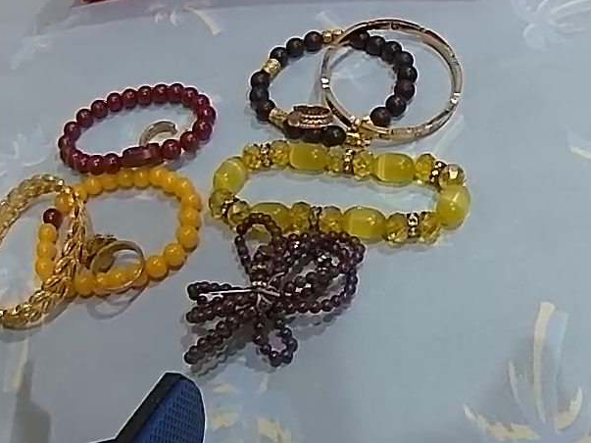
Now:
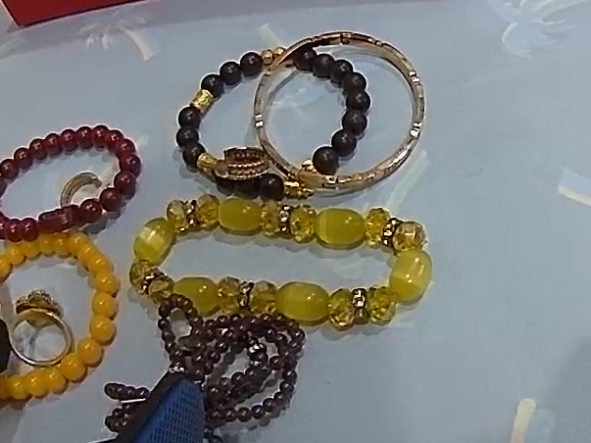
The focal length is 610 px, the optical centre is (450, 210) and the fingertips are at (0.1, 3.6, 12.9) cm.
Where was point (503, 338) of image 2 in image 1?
[527, 256]
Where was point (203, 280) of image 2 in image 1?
[277, 205]
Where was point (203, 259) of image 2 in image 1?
[275, 190]
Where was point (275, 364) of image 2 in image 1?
[340, 270]
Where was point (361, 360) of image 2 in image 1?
[412, 268]
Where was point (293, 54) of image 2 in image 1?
[349, 35]
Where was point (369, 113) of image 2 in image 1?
[416, 83]
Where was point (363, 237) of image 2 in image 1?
[413, 177]
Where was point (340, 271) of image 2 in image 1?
[393, 203]
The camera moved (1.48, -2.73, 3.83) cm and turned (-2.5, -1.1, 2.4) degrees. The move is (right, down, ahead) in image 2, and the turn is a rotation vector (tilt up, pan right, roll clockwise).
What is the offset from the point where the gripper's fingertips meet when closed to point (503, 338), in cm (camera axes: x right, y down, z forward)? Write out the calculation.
Match in image 1: (527, 256)
Lens distortion: small
Without the rotation = (527, 256) rotated by (2.5, 1.1, -2.4) degrees = (540, 226)
Parallax in y = 226 - 338 = -112 px
Pixels from centre = 226 - 210 = 16 px
Depth = (focal length * move down - pixels from centre * move ahead) / parallax = (610 * (-2.73) - 16 * 3.83) / (-112) = (-1665.3 - 61.28) / (-112) = -1726.58 / (-112) = 15.4 cm
Right of the camera = (x - centre x) * depth / focal length = (503 - 450) * 15.4 / 610 = 1.3 cm
Down from the camera = (y - centre y) * depth / focal length = (338 - 210) * 15.4 / 610 = 3.2 cm
Offset = (right, down, depth) - fingertips = (1.3, 3.2, 15.4) - (0.1, 3.6, 12.9) = (1.2, -0.4, 2.5) cm
Between the fingers? no
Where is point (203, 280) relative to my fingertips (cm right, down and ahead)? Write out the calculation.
Match in image 1: (277, 205)
Lens distortion: large, but it has little effect on this depth
Without the rotation = (277, 205) rotated by (2.5, 1.1, -2.4) degrees = (289, 185)
Parallax in y = 185 - 280 = -95 px
Pixels from centre = 185 - 210 = -25 px
Depth = (focal length * move down - pixels from centre * move ahead) / parallax = (610 * (-2.73) - (-25) * 3.83) / (-95) = (-1665.3 - (-95.75)) / (-95) = -1569.55 / (-95) = 16.5 cm
Right of the camera ≈ -7.1 cm
Down from the camera ≈ 2.0 cm
Offset = (right, down, depth) - fingertips = (-7.1, 2.0, 16.5) - (0.1, 3.6, 12.9) = (-7.2, -1.6, 3.6) cm
Between the fingers? no
